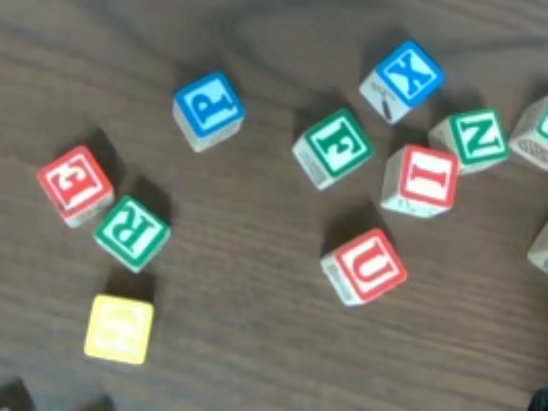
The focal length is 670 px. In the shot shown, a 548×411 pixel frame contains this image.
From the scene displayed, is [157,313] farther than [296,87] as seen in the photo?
No

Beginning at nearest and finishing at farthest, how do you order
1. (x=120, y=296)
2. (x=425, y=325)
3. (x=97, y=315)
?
(x=97, y=315) → (x=120, y=296) → (x=425, y=325)

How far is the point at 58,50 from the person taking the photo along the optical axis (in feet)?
1.24

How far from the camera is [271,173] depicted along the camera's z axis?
1.274 ft

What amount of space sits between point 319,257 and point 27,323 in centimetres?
16.5

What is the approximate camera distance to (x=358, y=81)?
40.9 cm

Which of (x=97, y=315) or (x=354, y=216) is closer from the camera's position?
(x=97, y=315)

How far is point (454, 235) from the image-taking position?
0.40m

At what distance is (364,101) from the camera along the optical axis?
1.335 ft

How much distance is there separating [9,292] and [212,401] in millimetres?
125

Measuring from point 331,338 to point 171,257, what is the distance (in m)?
0.10

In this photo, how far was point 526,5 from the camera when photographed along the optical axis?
43.8 cm

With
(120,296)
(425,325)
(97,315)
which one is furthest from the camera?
(425,325)

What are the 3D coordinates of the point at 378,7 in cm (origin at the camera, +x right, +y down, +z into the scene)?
(6.3, -12.2, 42.0)

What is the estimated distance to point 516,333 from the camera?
0.40 meters

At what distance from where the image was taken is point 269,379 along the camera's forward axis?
36.7 cm

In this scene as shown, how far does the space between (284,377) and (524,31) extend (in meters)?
0.26

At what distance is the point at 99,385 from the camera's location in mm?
350

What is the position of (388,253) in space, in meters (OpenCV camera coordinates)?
(0.059, 0.025, 0.360)

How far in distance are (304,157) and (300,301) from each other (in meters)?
0.08

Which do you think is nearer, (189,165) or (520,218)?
(189,165)

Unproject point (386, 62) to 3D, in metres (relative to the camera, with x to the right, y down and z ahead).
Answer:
(0.061, -0.079, 0.380)

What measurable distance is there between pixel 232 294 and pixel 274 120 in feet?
0.34
